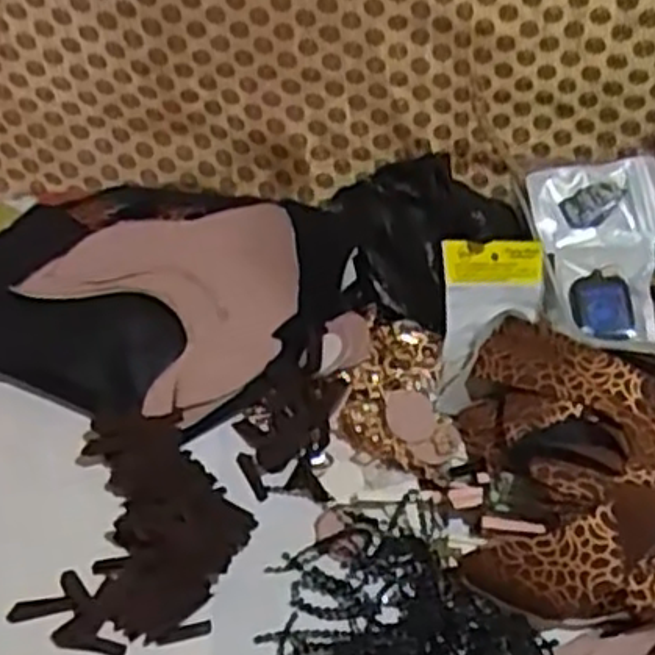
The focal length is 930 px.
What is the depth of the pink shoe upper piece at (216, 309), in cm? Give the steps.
Opposite edges: (15, 287), (299, 267)
Physical size ≈ 20.3 cm
Apparent size = √((299 - 15)² + (287 - 267)²) = 285 px
Distance from the camera = focal length · physical size / apparent size = 930 · 20.3 / 285 = 66.2 cm
